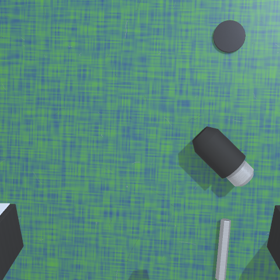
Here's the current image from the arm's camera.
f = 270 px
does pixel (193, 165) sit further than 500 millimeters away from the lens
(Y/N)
N
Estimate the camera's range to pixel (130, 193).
around 22 centimeters
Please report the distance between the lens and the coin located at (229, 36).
around 20 centimeters
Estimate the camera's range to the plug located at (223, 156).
around 19 centimeters
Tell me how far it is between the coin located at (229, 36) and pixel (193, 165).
around 10 centimeters
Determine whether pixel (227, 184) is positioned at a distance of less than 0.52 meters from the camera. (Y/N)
Y
